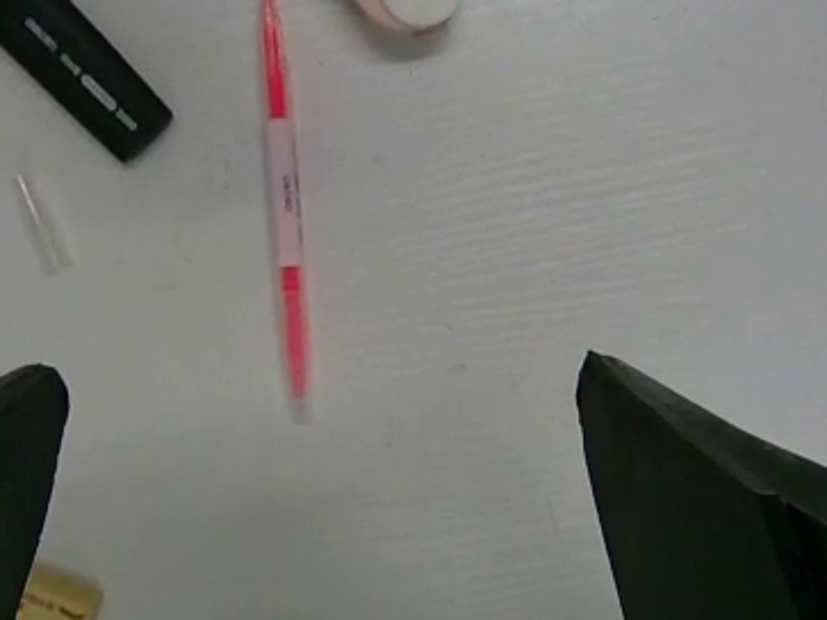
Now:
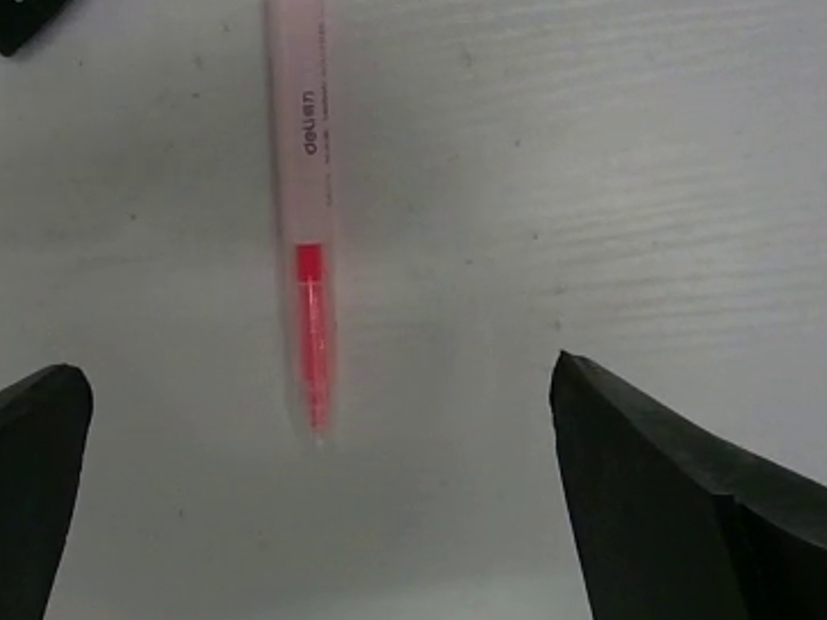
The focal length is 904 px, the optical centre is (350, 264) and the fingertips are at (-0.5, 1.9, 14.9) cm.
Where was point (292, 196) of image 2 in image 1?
[279, 238]
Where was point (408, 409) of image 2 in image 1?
[359, 381]
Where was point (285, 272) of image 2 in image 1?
[277, 287]
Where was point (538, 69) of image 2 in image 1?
[419, 164]
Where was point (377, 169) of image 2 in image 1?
[329, 222]
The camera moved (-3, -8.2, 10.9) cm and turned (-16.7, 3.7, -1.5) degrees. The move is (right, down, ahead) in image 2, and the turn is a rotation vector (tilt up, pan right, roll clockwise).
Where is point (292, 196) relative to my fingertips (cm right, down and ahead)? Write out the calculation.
In image 1: (279, 238)
Lens distortion: small
Without the rotation = (279, 238) rotated by (16.7, -3.7, 1.5) degrees = (218, -40)
Disparity in y = -40 - 196 = -236 px
Pixels from centre = -40 - 264 = -304 px
Depth = (focal length * move down - pixels from centre * move ahead) / disparity = (904 * (-8.2) - (-304) * 10.9) / (-236) = (-7412.8 - (-3313.6)) / (-236) = -4099.2 / (-236) = 17.4 cm
Right of the camera = (x - centre x) * depth / focal length = (292 - 350) * 17.4 / 904 = -1.1 cm
Down from the camera = (y - centre y) * depth / focal length = (196 - 264) * 17.4 / 904 = -1.3 cm
Offset = (right, down, depth) - fingertips = (-1.1, -1.3, 17.4) - (-0.5, 1.9, 14.9) = (-0.6, -3.2, 2.5) cm
Between the fingers? no
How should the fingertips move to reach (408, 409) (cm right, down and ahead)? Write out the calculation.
In image 1: (359, 381)
Lens distortion: small
Without the rotation = (359, 381) rotated by (16.7, -3.7, 1.5) degrees = (300, 115)
Disparity in y = 115 - 409 = -294 px
Pixels from centre = 115 - 264 = -149 px
Depth = (focal length * move down - pixels from centre * move ahead) / disparity = (904 * (-8.2) - (-149) * 10.9) / (-294) = (-7412.8 - (-1624.1)) / (-294) = -5788.7 / (-294) = 19.7 cm
Right of the camera = (x - centre x) * depth / focal length = (408 - 350) * 19.7 / 904 = 1.3 cm
Down from the camera = (y - centre y) * depth / focal length = (409 - 264) * 19.7 / 904 = 3.2 cm
Offset = (right, down, depth) - fingertips = (1.3, 3.2, 19.7) - (-0.5, 1.9, 14.9) = (1.8, 1.3, 4.8) cm
Between the fingers? no
